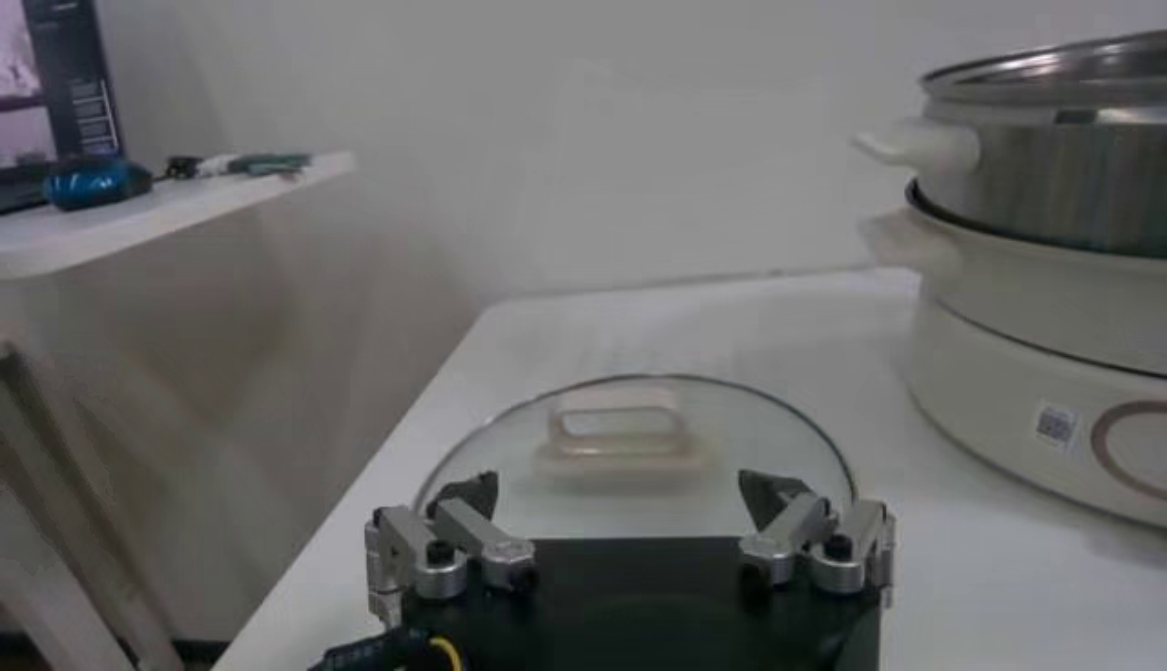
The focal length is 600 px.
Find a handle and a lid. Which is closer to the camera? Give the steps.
Handle: pixel (930, 144), depth ≈ 31.9 cm
Lid: pixel (617, 454), depth ≈ 38.7 cm
Comparison: 31.9 < 38.7
Answer: handle
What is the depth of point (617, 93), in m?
0.66
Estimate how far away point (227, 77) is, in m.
0.71
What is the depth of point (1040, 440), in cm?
32.0
